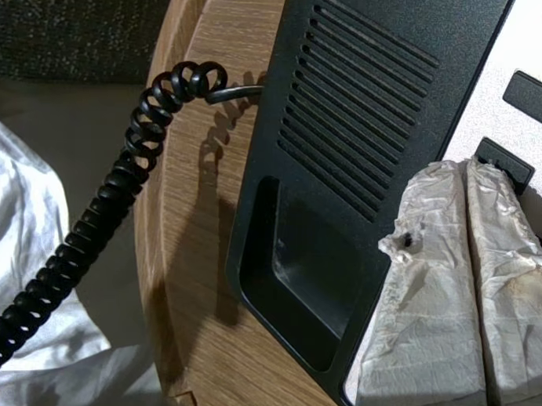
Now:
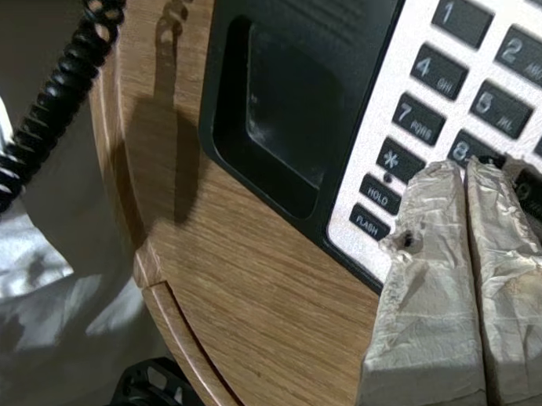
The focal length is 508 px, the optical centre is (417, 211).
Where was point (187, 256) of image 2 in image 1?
[213, 371]
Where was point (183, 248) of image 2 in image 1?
[211, 363]
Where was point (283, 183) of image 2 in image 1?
[305, 331]
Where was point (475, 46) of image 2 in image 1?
hidden
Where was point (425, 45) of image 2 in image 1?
hidden
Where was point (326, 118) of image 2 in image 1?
[349, 277]
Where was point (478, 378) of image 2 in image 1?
on the gripper
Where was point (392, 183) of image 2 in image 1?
hidden
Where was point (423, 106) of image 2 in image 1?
hidden
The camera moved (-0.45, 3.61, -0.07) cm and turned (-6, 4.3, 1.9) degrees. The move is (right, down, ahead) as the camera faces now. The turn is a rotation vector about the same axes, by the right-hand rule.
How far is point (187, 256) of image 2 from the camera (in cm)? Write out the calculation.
Match in image 1: (213, 371)
Lens distortion: small
Corrected for the turn = (213, 371) rotated by (6, -4.3, -1.9) degrees = (178, 326)
Disparity in y = 326 - 256 = 70 px
Pixels from centre = 326 - 211 = 115 px
Depth = (focal length · move down - pixels from centre · move ahead) / disparity = (508 · 3.61 - 115 · (-0.07)) / 70 = (1833.88 - (-8.05)) / 70 = 1841.93 / 70 = 26.3 cm
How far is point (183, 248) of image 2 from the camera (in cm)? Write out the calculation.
Match in image 1: (211, 363)
Lens distortion: small
Corrected for the turn = (211, 363) rotated by (6, -4.3, -1.9) degrees = (176, 318)
Disparity in y = 318 - 248 = 70 px
Pixels from centre = 318 - 211 = 107 px
Depth = (focal length · move down - pixels from centre · move ahead) / disparity = (508 · 3.61 - 107 · (-0.07)) / 70 = (1833.88 - (-7.49)) / 70 = 1841.37 / 70 = 26.3 cm
